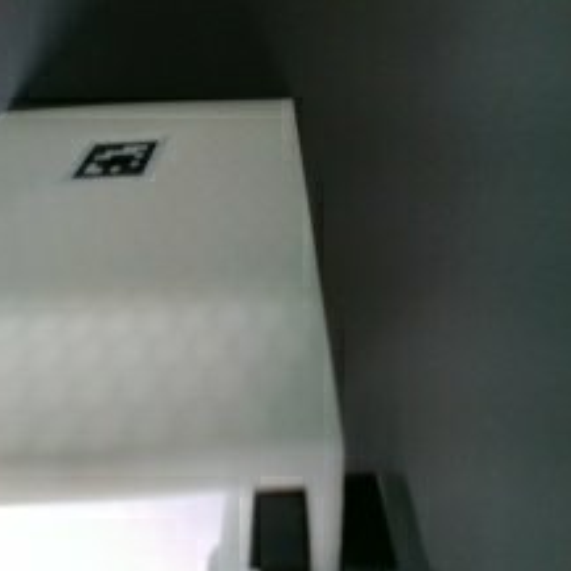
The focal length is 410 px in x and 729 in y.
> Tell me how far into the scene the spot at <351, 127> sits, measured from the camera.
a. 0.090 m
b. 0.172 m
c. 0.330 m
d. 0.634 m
b
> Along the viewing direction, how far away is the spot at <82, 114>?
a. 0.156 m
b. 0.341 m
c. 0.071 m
a
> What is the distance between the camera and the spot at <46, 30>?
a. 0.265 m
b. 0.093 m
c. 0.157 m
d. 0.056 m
c
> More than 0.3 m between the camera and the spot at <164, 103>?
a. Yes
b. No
b
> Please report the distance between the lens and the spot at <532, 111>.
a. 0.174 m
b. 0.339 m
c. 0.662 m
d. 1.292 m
a
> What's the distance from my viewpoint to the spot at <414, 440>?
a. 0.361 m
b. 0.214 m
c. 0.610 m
b
